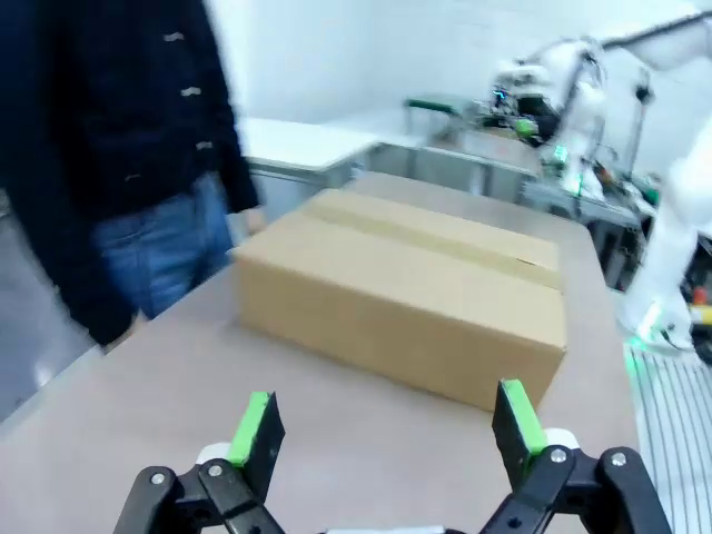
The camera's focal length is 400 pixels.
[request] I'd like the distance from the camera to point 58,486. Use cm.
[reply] 25 cm from the camera.
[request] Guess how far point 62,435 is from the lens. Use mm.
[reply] Depth: 299 mm.
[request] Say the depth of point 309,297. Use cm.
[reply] About 43 cm from the camera.
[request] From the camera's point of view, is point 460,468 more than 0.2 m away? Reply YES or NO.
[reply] YES
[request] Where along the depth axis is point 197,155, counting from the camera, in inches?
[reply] 23 in or so.
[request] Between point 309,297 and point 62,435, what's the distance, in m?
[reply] About 0.30 m.
